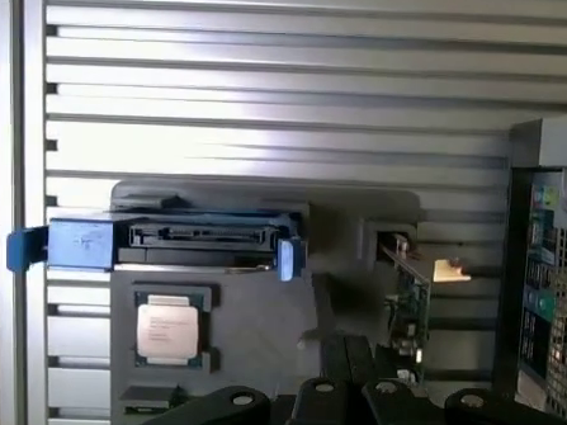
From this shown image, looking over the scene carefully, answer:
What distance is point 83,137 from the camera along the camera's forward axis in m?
0.361

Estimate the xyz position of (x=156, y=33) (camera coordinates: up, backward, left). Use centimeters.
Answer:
(12.6, -35.3, 8.9)

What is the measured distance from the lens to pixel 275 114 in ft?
1.161

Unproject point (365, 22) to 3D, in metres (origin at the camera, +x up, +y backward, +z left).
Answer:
(0.133, -0.346, -0.058)

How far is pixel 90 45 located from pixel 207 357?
23.5cm

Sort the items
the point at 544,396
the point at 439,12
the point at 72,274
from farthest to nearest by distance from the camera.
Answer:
the point at 72,274
the point at 439,12
the point at 544,396

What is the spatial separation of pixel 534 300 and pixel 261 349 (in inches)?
7.48

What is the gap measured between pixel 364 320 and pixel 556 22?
25.1 centimetres

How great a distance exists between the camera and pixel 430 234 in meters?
0.357

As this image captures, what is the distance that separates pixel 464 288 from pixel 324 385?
0.905 ft

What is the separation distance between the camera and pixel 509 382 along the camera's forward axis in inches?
13.67

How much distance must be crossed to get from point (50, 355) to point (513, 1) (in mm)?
422

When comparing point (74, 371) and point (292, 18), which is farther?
point (74, 371)

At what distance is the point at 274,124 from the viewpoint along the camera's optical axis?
35.5cm

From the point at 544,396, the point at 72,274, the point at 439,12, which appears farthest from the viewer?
the point at 72,274

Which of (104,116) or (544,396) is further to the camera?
(104,116)

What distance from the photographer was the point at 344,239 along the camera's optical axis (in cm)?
35.2

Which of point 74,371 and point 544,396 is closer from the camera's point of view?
point 544,396

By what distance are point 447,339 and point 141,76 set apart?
11.49 inches

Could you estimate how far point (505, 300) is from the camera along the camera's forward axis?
1.125ft

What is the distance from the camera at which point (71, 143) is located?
362mm

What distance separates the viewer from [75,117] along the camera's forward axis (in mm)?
361

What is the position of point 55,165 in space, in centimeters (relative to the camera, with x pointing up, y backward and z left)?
(3.4, -36.4, 16.3)
